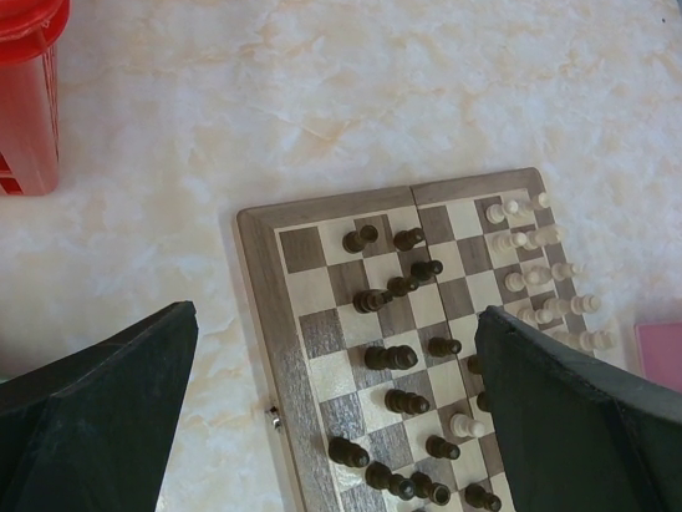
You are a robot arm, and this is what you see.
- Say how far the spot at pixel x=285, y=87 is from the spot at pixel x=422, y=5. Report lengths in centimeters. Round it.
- Roughly 18 cm.
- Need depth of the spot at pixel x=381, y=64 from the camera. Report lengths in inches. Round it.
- Roughly 17 in.
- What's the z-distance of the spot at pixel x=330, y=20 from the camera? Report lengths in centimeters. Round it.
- Roughly 43 cm.
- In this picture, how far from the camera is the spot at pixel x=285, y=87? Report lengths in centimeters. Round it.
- Roughly 40 cm.
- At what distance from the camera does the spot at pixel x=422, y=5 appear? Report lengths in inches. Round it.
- Roughly 19 in.
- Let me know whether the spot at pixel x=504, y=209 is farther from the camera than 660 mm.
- No.
